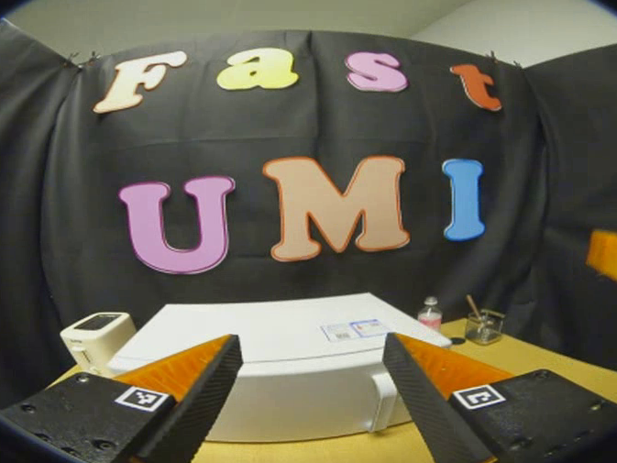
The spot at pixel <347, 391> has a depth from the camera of 272 mm.
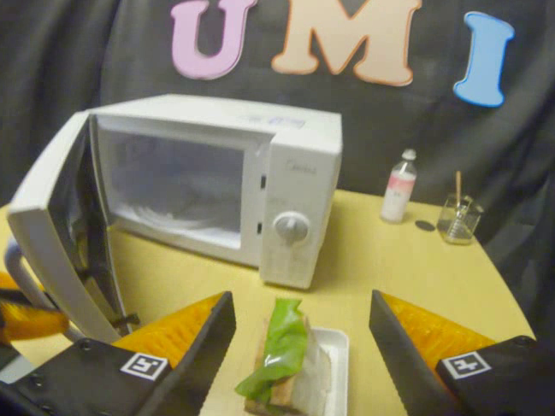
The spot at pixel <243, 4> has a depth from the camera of 565 mm.
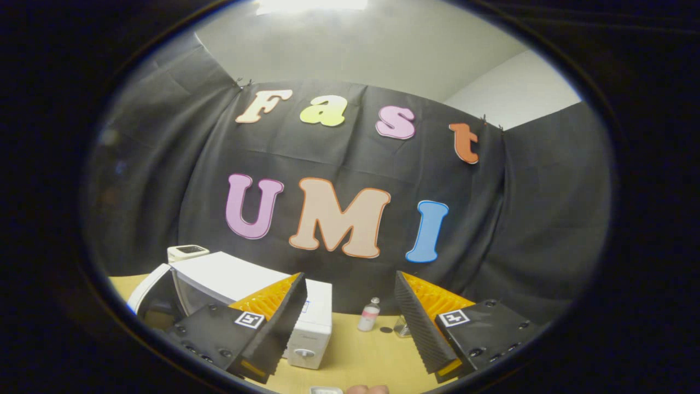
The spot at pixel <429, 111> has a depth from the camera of 825 mm.
